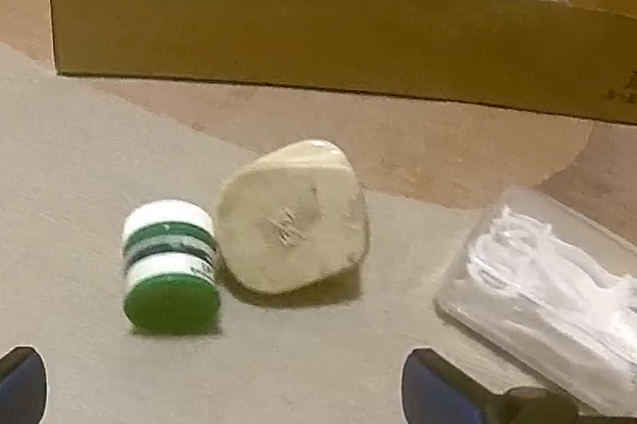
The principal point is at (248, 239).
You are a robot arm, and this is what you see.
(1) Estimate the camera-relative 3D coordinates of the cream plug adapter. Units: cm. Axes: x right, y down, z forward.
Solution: 2.2, 0.8, 21.7
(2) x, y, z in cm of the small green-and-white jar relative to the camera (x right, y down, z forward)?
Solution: -1.7, 2.2, 20.3
